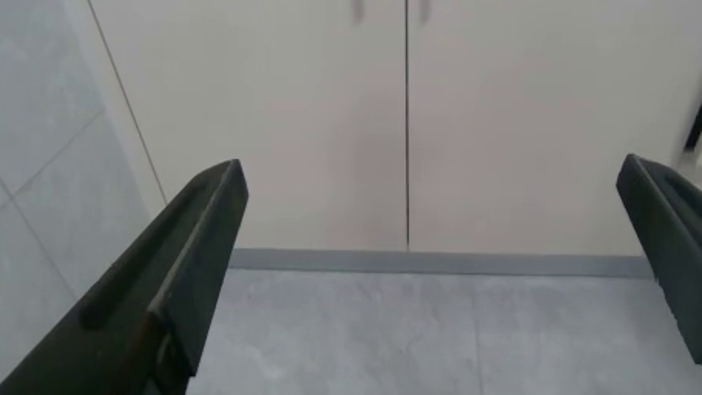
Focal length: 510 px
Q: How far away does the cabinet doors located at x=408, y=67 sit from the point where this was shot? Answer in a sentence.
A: From the lens, the cabinet doors located at x=408, y=67 are about 675 millimeters away.
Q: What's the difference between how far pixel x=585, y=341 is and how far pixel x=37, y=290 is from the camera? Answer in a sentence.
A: How much farther pixel x=585, y=341 is than pixel x=37, y=290 from the camera: 237 millimeters.
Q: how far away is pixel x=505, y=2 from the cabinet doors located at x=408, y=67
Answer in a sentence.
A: Taking depth into account, the cabinet doors located at x=408, y=67 and pixel x=505, y=2 are 148 millimeters apart.
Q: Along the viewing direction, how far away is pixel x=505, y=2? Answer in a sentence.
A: Judging by eye, pixel x=505, y=2 is 603 millimeters from the camera.
